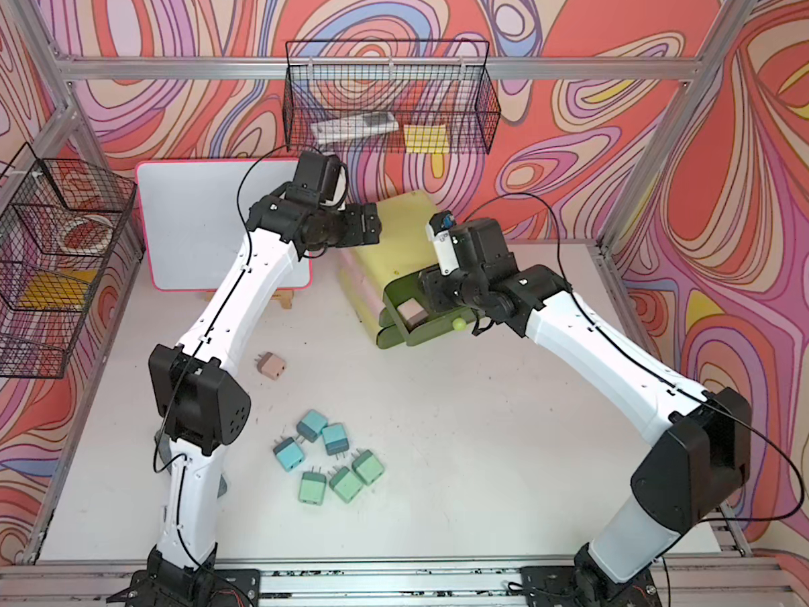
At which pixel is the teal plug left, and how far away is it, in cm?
(287, 450), 87.4 cm
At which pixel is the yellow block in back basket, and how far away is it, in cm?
(419, 135), 92.3 cm
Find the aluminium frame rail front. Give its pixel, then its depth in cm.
(84, 593), 76.1 cm
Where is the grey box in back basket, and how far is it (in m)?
(369, 123), 0.898 m
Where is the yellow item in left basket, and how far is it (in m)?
(43, 290), 0.728 m
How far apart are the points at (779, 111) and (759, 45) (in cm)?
13.8
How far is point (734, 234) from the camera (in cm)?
84.9
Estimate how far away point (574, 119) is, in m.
1.016
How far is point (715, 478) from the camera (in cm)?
47.4
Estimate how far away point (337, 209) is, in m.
0.782
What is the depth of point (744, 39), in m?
0.836
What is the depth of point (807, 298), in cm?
71.0
